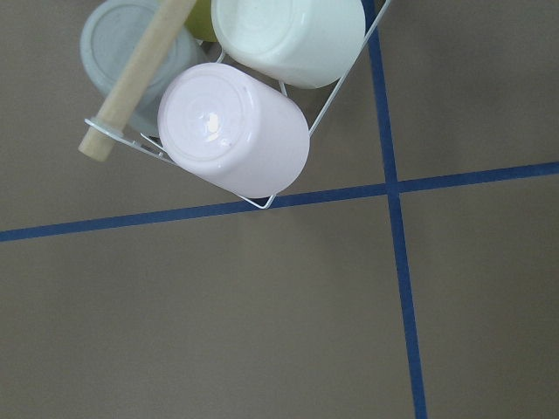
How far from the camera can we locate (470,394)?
1.119 ft

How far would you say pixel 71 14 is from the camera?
0.39m

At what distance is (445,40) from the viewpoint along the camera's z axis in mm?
348

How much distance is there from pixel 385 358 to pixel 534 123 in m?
0.23

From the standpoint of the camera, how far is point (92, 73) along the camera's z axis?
0.21 metres

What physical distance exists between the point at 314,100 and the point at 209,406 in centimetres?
29.1

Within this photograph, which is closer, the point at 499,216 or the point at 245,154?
the point at 245,154

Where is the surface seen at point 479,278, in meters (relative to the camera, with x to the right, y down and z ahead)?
(0.167, 0.056, 0.342)

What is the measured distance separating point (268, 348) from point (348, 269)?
10.1cm

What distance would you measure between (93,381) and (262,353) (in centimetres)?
16.5

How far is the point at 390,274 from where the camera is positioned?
350 millimetres

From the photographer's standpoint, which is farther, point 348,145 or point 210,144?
point 348,145

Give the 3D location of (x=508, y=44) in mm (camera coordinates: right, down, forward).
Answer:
(193, -141, 341)

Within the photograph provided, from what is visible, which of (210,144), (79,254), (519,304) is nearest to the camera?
(210,144)

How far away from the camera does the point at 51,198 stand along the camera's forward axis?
39.1 centimetres

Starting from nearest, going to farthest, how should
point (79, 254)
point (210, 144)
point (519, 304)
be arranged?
1. point (210, 144)
2. point (519, 304)
3. point (79, 254)

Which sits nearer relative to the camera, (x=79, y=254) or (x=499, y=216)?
(x=499, y=216)

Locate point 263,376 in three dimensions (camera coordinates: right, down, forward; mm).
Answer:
(-15, 147, 363)

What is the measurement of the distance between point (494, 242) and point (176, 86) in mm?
282

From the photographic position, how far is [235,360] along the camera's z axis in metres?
0.37

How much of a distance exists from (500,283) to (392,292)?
8.9cm

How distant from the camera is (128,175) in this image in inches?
15.02

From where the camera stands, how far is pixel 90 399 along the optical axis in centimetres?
38.3
